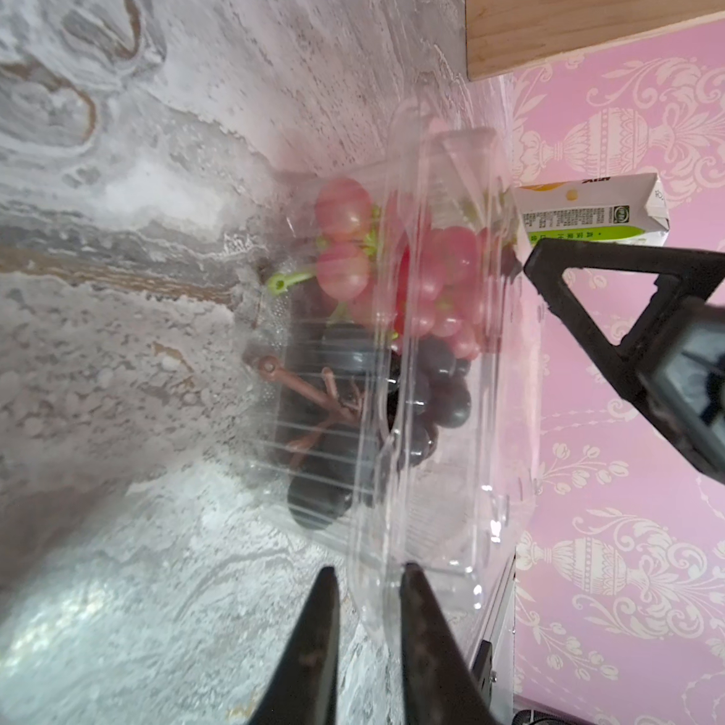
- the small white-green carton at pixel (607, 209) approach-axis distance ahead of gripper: 253 mm
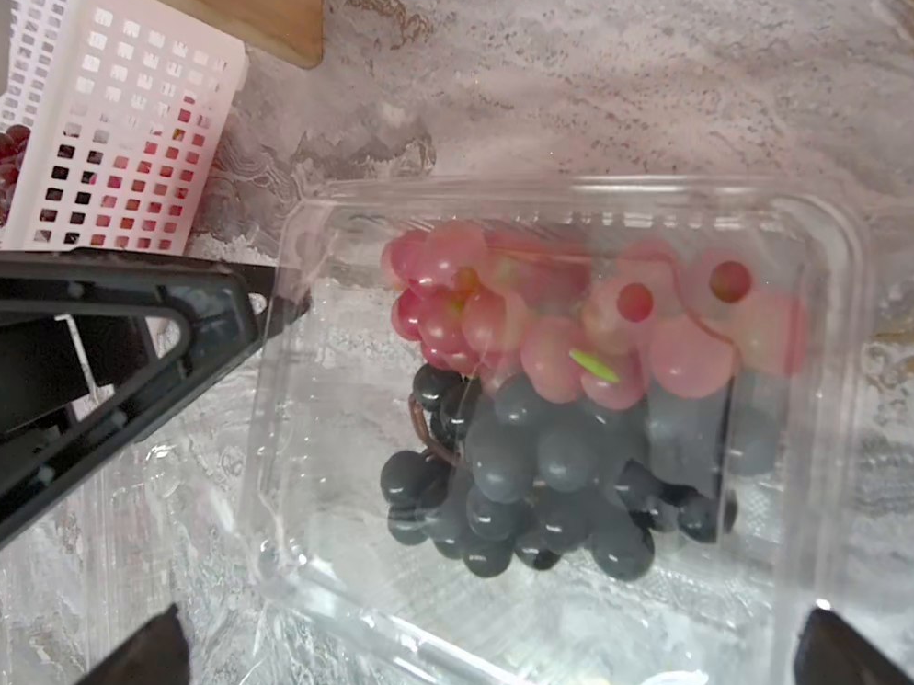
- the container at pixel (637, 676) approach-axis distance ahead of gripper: 67 mm
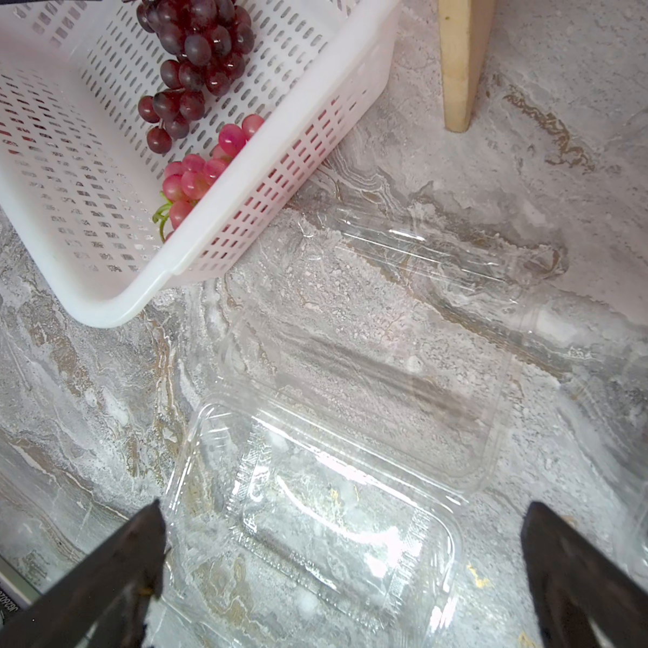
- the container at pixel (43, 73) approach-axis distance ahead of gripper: 330 mm
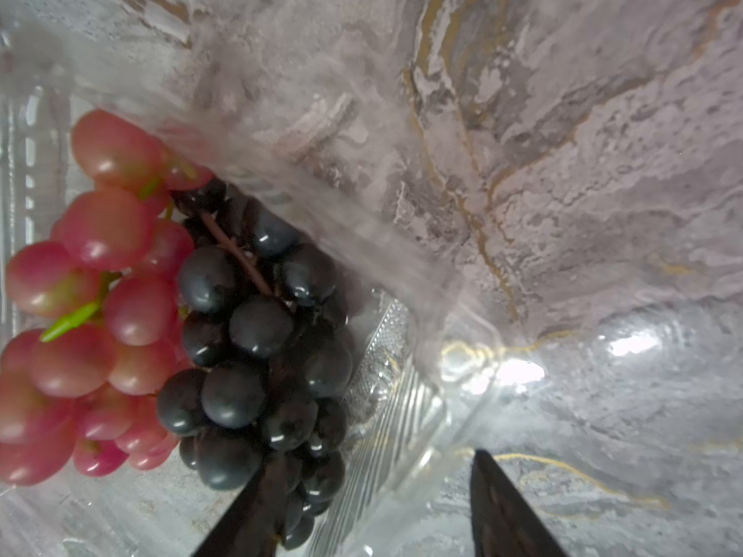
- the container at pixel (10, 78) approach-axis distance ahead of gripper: 112 mm
